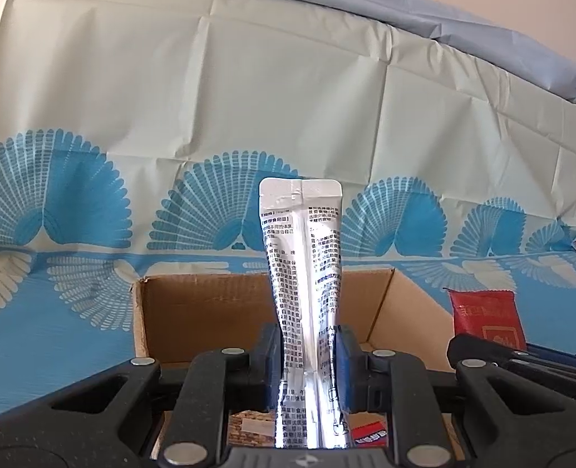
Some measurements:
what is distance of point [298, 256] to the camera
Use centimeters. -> Somewhere near 17.1 cm.
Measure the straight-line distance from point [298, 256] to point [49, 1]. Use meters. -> Around 0.550 m, point to point.
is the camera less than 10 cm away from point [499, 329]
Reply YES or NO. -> NO
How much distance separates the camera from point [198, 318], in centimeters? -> 38.3 cm, roughly.
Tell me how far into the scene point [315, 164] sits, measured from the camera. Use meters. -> Point [315, 164] sits about 0.665 m away.
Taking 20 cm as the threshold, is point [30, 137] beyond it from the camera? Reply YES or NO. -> YES
